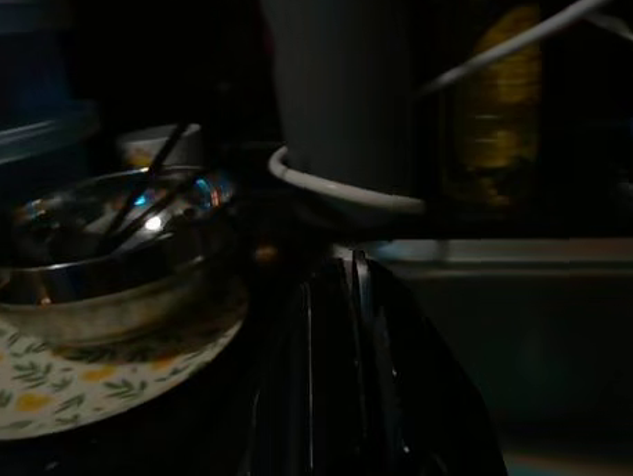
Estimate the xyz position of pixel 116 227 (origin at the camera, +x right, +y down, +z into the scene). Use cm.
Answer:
(-13.0, -0.7, 35.8)

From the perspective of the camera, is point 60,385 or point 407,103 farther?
point 407,103

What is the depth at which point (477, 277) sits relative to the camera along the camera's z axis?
411 mm

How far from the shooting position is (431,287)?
0.420 metres

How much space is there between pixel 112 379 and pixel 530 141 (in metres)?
0.356

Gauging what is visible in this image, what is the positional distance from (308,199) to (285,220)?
5.5cm

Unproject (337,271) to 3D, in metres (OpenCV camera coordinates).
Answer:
(0.004, 0.006, 0.094)

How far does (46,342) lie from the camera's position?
1.093 feet

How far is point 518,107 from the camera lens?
43.9 centimetres

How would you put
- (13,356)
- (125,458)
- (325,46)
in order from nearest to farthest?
(125,458) → (13,356) → (325,46)

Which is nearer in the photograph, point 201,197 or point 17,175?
point 201,197

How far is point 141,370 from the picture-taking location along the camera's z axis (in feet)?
0.977

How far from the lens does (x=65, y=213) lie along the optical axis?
377 millimetres

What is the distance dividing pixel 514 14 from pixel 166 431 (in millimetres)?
382

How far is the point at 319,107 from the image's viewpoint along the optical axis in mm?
416

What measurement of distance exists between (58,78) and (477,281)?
0.463 m

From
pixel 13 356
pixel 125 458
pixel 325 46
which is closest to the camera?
pixel 125 458

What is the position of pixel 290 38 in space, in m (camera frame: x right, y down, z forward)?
(-0.019, -0.151, 0.408)

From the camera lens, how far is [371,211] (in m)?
0.424

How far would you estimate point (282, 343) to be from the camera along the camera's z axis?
3.35 inches

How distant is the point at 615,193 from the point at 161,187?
349 millimetres

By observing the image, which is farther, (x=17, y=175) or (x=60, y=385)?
(x=17, y=175)

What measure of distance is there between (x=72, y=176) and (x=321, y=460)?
19.25 inches
